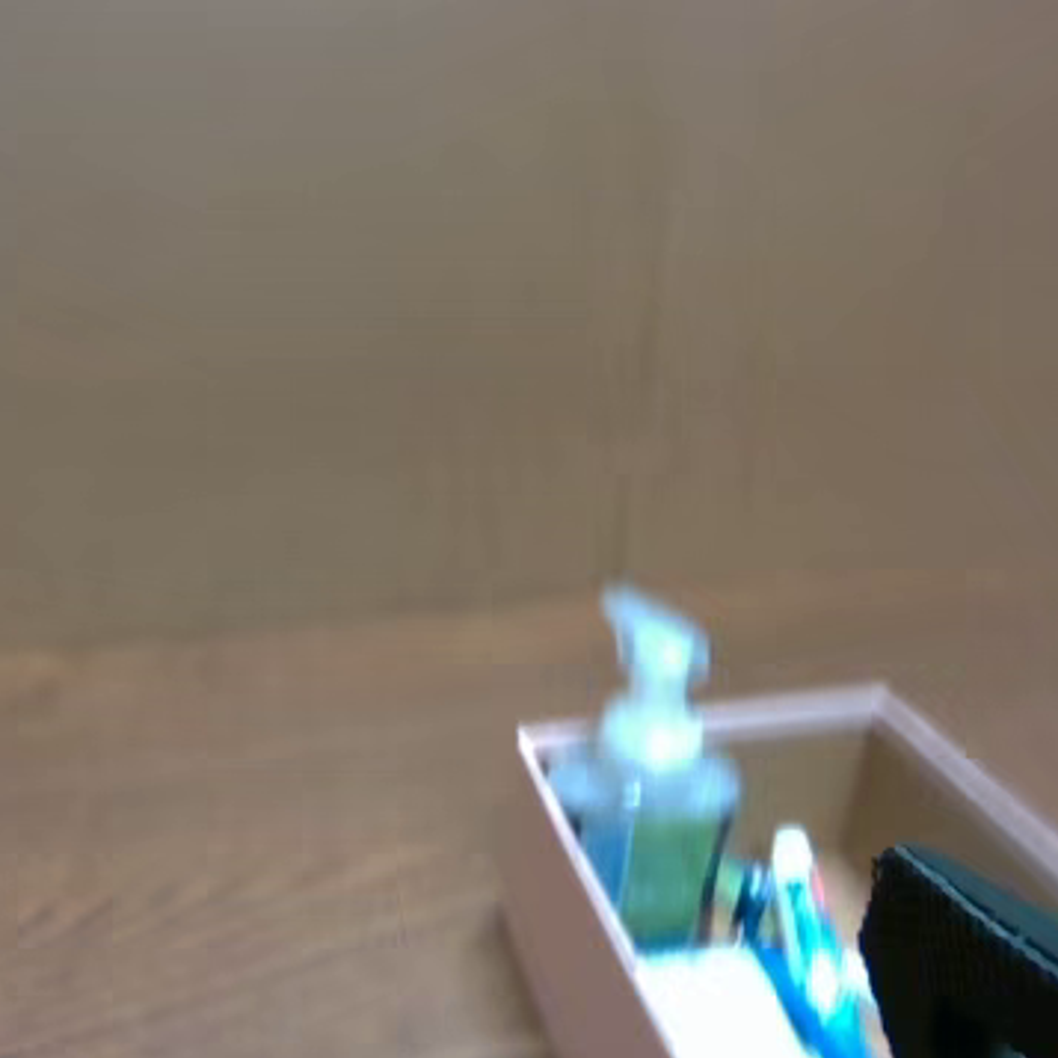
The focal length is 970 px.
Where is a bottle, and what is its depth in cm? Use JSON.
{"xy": [644, 786], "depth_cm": 38.5}
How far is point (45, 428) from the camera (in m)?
0.619
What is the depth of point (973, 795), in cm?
40.4
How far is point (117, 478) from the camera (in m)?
0.645
